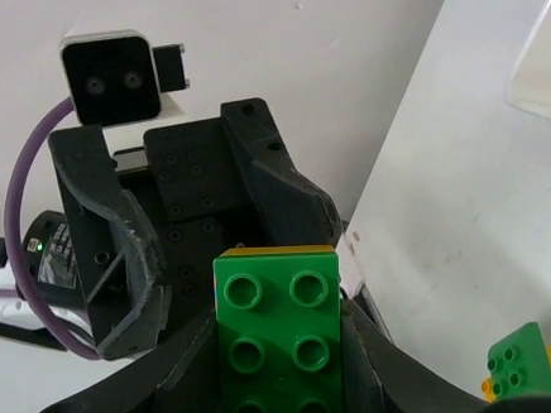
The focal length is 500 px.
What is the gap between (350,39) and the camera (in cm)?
71.4

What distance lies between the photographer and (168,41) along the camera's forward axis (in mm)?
690

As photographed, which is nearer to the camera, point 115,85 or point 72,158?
point 72,158

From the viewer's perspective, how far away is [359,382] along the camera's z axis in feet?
0.29

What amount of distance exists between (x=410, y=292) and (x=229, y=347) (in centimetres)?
41.4

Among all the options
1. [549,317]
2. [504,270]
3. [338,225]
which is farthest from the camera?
[504,270]

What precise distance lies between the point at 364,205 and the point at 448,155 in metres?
0.20

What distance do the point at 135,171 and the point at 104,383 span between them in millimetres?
160

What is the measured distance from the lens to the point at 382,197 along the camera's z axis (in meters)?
0.65

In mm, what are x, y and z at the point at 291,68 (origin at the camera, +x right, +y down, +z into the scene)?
(23, -193, 721)

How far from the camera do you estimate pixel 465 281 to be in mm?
421

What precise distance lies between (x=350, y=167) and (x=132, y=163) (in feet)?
1.91

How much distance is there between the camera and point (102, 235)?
0.21m

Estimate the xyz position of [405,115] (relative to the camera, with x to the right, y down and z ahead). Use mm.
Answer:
(168, -117, 650)

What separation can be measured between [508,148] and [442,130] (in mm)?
127

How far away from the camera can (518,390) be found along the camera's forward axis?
11.15 inches

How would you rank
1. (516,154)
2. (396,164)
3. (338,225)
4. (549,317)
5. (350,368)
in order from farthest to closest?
(396,164), (516,154), (549,317), (338,225), (350,368)

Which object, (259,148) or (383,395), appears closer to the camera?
(383,395)

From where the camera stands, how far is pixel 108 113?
25.9cm

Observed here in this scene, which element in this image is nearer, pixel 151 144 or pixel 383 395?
pixel 383 395

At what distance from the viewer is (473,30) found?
53.7 cm

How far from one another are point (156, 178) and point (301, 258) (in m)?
0.13

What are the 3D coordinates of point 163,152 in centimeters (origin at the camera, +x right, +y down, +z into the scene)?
(-5.2, -2.5, 24.0)
